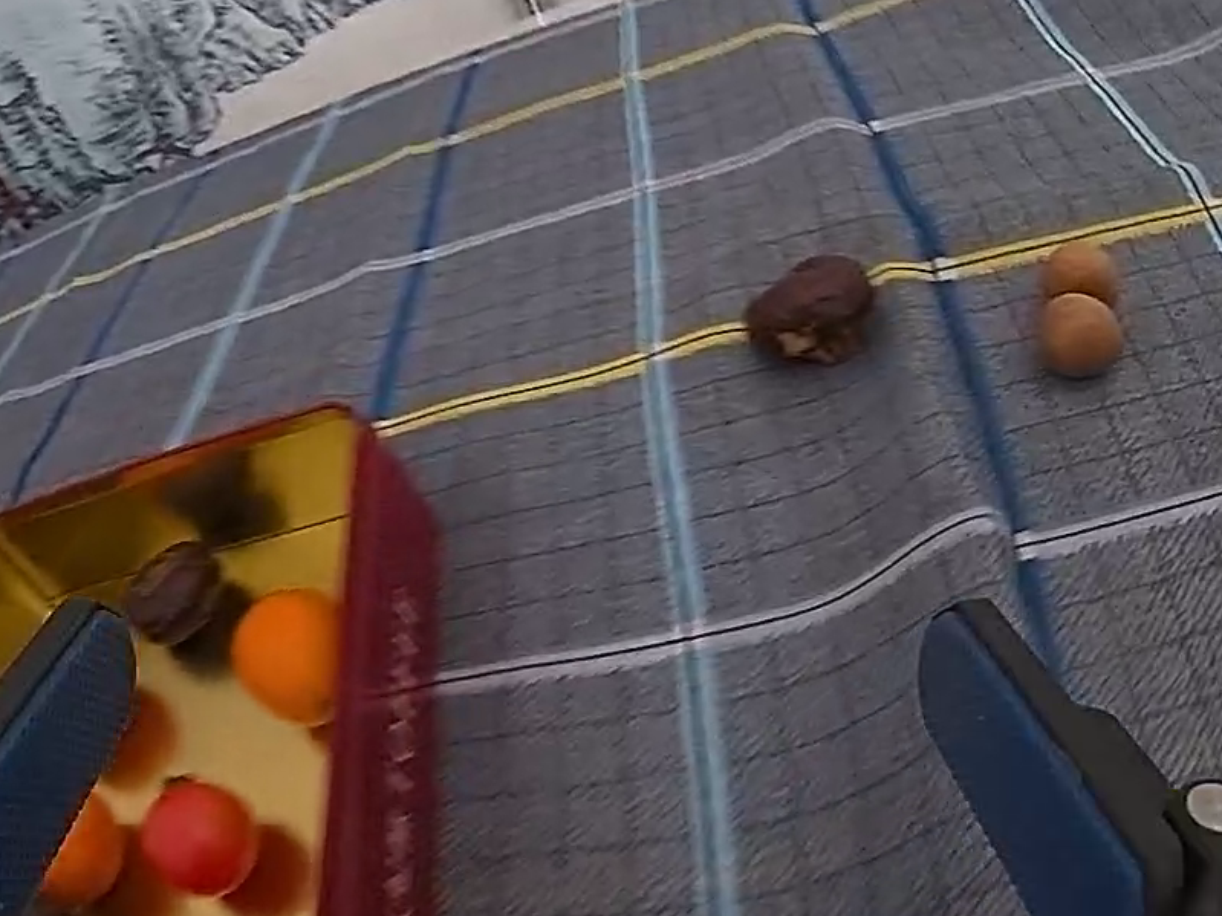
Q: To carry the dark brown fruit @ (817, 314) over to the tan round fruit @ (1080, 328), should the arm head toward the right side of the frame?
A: yes
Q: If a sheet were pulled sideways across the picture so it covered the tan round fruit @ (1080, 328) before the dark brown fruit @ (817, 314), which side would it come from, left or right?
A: right
